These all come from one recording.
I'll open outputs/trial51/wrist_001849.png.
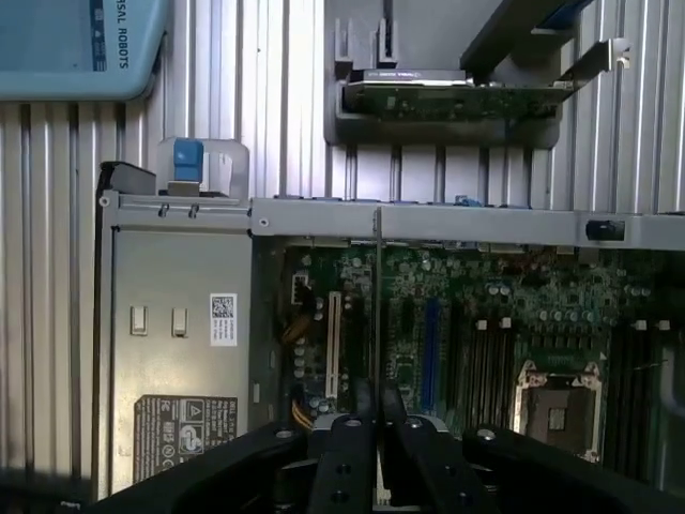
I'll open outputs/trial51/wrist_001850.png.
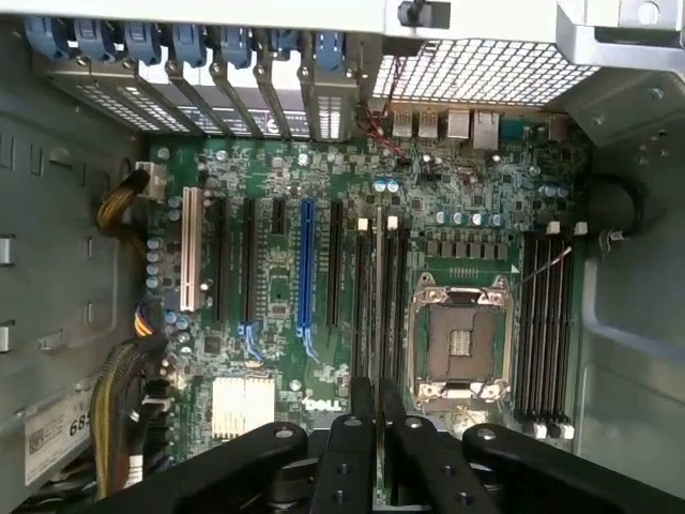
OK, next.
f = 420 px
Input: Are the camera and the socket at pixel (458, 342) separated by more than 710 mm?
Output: no
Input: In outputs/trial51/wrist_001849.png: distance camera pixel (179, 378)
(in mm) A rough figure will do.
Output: The distance from the camera to pixel (179, 378) is 204 mm.
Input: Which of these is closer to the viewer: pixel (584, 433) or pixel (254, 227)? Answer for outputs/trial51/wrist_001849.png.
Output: The nearer to the camera, of pixel (584, 433) and pixel (254, 227), is pixel (254, 227).
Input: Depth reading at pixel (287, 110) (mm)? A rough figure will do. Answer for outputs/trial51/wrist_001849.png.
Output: The depth of pixel (287, 110) is 366 mm.
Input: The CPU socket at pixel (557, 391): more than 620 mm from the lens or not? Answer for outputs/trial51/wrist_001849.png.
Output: no
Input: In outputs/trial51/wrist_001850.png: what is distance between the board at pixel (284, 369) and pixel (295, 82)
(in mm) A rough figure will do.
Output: The distance of the board at pixel (284, 369) from pixel (295, 82) is about 198 mm.
